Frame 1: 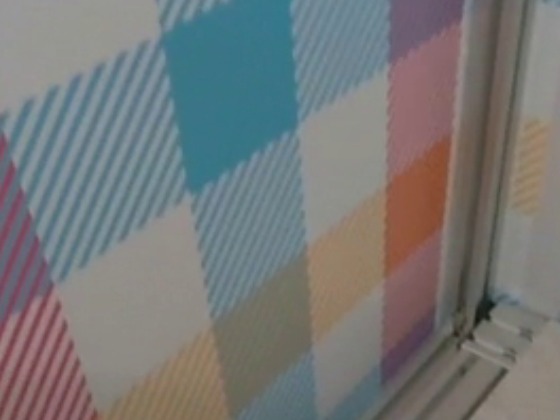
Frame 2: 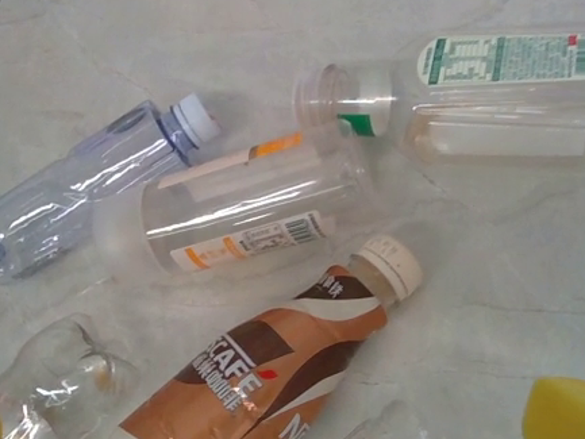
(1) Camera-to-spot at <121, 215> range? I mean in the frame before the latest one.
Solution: 38.0 cm
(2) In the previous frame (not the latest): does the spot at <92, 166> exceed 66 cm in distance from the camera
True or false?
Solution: false
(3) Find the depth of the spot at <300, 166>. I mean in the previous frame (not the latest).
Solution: 48.3 cm
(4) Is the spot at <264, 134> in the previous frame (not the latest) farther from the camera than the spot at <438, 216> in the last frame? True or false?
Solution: true
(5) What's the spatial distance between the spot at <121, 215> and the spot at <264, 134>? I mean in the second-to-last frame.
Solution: 10.0 cm
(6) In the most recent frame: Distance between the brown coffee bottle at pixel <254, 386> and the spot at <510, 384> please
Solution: 11.3 cm
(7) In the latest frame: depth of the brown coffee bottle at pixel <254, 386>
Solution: 22.2 cm
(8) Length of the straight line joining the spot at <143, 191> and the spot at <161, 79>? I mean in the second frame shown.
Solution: 16.0 cm
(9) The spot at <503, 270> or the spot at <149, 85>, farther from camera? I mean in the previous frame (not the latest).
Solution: the spot at <503, 270>
